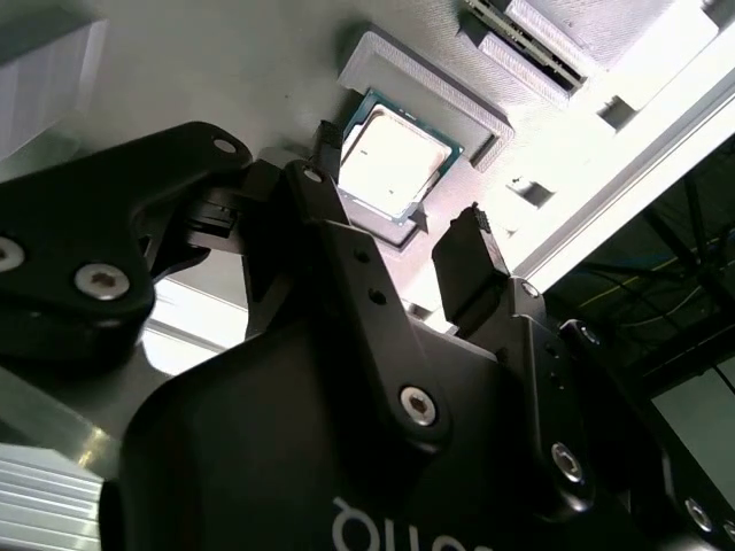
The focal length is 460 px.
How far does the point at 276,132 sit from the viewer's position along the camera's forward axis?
160 mm

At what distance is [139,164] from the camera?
87 mm

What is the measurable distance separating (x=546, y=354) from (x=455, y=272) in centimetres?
5.0

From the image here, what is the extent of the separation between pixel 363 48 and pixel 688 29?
0.11 meters

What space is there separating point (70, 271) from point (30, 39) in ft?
0.30

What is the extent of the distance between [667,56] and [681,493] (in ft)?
0.45

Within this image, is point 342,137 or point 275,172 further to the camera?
point 342,137

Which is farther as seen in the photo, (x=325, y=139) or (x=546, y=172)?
(x=546, y=172)

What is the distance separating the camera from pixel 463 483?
0.07 meters

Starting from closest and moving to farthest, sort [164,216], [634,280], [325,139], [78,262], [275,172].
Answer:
1. [78,262]
2. [164,216]
3. [275,172]
4. [325,139]
5. [634,280]

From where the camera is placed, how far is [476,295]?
5.23 inches

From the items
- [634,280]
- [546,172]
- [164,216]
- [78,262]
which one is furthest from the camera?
[634,280]

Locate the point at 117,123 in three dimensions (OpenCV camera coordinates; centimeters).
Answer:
(-8.6, -5.2, 15.7)

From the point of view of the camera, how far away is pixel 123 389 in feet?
0.21

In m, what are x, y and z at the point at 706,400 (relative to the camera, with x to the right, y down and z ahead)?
(0.812, 0.300, 1.069)

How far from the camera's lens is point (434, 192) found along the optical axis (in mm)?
174

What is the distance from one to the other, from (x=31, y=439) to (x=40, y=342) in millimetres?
15

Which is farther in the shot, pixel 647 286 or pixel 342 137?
pixel 647 286

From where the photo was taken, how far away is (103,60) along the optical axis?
144 millimetres

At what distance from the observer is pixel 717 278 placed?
2.807ft

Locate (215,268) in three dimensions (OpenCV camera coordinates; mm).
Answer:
(-66, -3, 201)

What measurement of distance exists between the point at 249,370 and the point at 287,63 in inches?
4.41

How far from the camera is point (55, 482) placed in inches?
13.63
